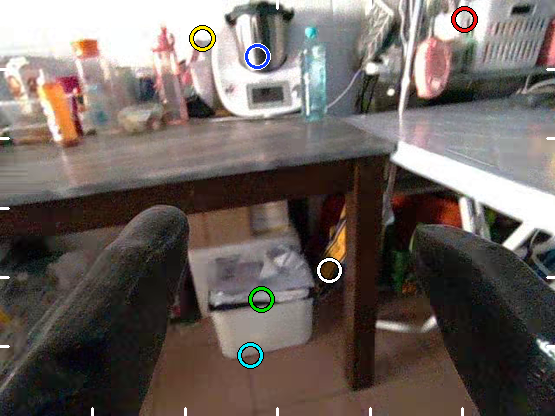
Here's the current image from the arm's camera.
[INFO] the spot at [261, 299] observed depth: 102 centimeters
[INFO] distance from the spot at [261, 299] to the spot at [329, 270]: 29 centimeters
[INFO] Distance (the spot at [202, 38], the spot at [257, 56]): 28 centimeters
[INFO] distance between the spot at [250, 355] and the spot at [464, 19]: 120 centimeters
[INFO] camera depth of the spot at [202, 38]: 115 centimeters
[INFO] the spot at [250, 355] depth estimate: 113 centimeters
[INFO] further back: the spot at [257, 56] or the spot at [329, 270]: The spot at [329, 270]
